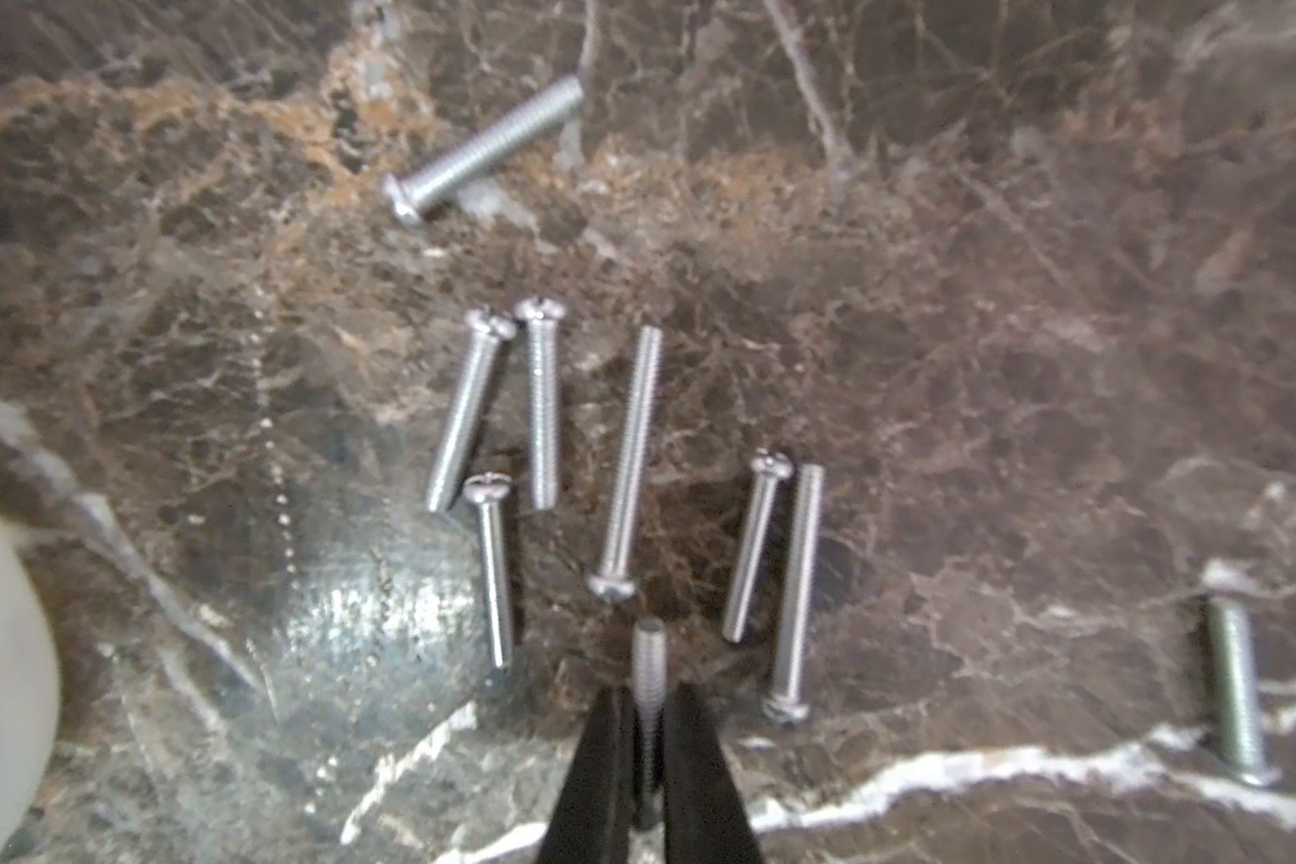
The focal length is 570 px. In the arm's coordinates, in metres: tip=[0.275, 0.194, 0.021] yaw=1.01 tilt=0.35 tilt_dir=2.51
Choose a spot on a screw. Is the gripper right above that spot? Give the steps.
Screw: at (416, 192)
Spot straight below the gripper: (641, 723)
Gap right in the image ≈ -0.035 m
Gap up in the image ≈ 0.080 m
Image right, in the arm's axes = (cos(yaw), sin(yaw)) = (cos(1.01), sin(1.01)) = (0.532, 0.847)
Image up, in the arm's axes = (-sin(yaw), cos(yaw)) = (-0.847, 0.532)
Move = gap right · image right + gap up · image up = -0.035 · (0.532, 0.847) + 0.080 · (-0.847, 0.532) = (-0.086, 0.013) m
Target = tip + move = (0.275, 0.194) + (-0.086, 0.013) = (0.189, 0.207) m
Length of the move = √((-0.086)² + 0.013²) = 0.087 m
Lined up (within 0.02 m)? 0.087 ≥ 0.02, so no
